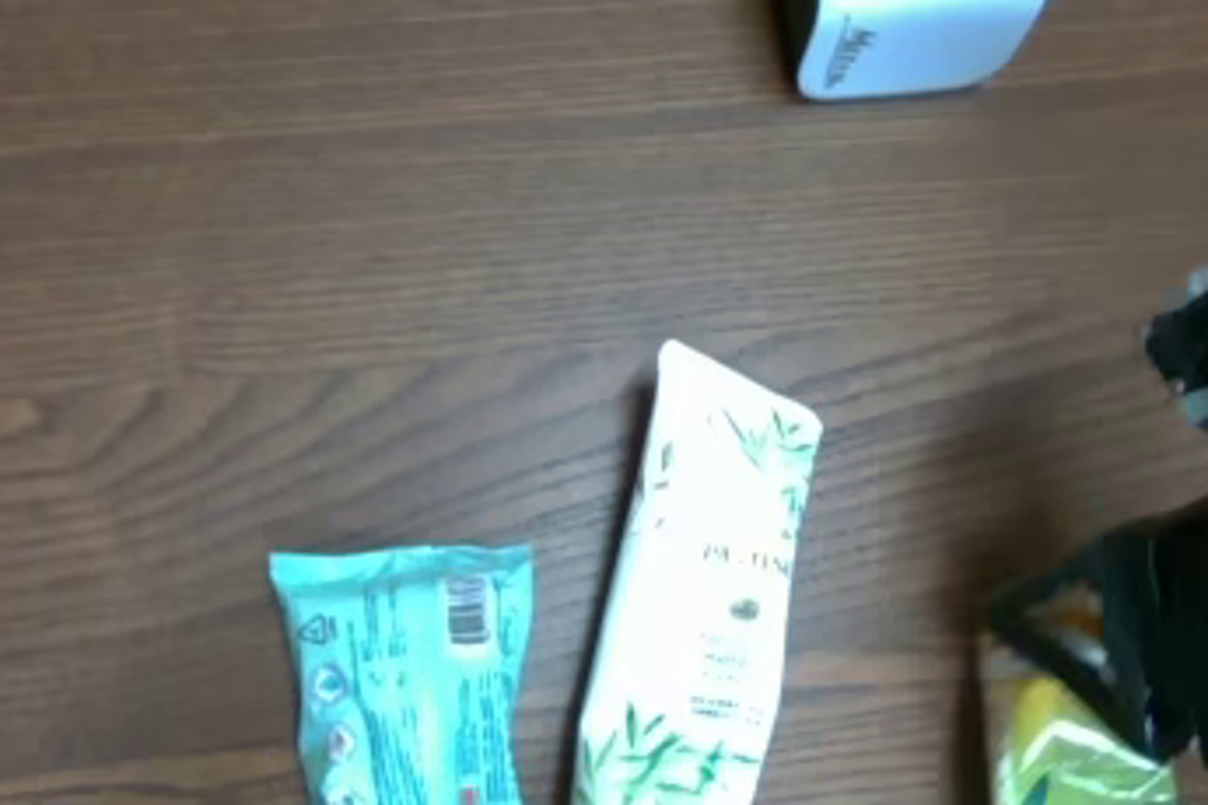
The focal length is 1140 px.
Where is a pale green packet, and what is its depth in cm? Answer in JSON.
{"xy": [411, 621], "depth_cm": 36.5}
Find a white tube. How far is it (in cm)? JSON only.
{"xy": [681, 694], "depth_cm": 36.4}
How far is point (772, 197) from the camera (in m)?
0.439
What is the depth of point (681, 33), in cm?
44.6
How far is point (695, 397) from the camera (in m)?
0.383
